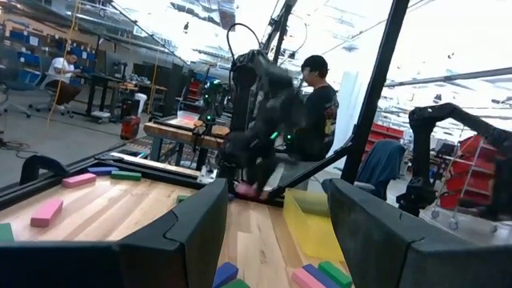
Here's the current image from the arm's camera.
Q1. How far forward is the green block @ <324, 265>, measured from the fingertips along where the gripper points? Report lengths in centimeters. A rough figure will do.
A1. About 29 centimeters.

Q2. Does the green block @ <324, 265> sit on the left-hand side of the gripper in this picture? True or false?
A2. False.

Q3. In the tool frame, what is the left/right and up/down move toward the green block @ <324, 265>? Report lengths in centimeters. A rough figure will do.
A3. 12 centimeters to the right, then 32 centimeters down.

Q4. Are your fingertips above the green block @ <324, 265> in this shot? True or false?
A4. True.

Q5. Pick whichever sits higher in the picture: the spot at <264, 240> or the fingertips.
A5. The fingertips.

